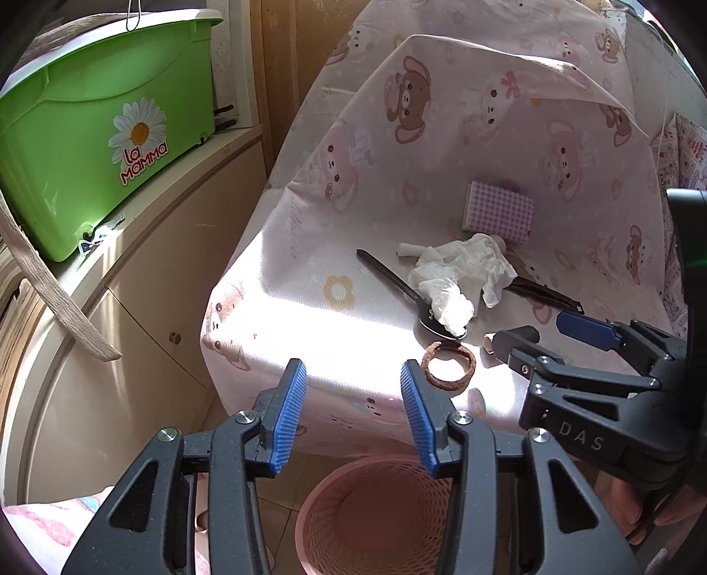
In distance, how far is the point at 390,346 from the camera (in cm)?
18.1

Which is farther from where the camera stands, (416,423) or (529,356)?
(529,356)

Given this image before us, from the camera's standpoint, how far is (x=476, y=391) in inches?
6.24

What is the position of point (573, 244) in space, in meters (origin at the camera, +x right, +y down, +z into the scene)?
(0.276, -0.057, 0.256)

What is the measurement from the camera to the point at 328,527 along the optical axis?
0.341 meters

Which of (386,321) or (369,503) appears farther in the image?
(369,503)

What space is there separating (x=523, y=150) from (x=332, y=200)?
8.29 inches

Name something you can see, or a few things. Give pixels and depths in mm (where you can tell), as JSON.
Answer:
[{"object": "brown ring", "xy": [449, 367]}, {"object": "pink mesh bin", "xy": [376, 518]}, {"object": "beige cabinet", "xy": [145, 283], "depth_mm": 302}, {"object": "green La Mamma box", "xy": [97, 137]}]

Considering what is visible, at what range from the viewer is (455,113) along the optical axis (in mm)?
211

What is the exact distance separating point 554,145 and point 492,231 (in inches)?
4.91

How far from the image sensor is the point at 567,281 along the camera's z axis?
23.0 cm

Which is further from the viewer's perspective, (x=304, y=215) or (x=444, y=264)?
(x=304, y=215)

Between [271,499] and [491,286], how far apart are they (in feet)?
1.805

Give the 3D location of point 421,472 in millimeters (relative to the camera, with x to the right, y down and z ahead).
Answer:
(101, 271, 324)

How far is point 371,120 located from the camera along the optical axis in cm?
23.0

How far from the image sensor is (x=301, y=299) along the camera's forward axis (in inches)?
8.07

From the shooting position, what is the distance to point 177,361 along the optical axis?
0.390 metres

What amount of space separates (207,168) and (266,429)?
1.456 feet
